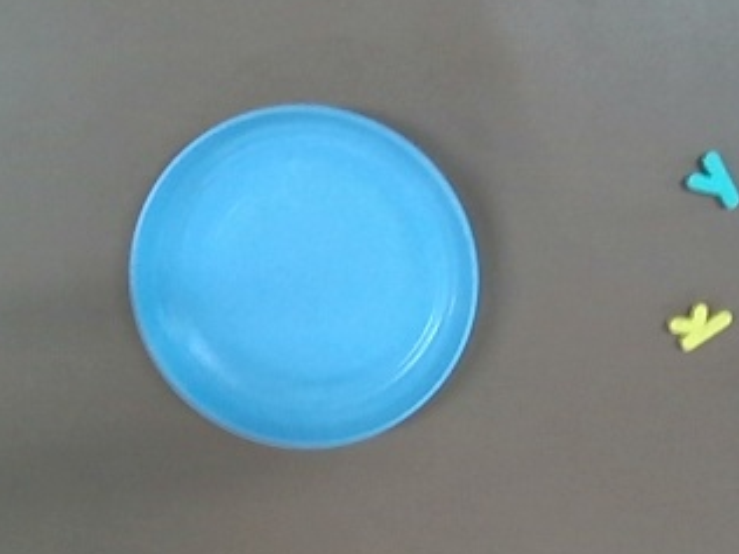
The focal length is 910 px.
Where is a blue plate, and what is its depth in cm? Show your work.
Pixel: (307, 277)
Endpoints: (129, 277), (480, 277)
Size in the image = 480 - 129 = 351 px
True size ≈ 20.0 cm
Depth = focal length · true size / size in the image = 910 · 20.0 / 351 = 51.9 cm
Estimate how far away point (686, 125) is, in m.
0.52
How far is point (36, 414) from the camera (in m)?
0.56
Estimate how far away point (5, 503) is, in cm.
57.3
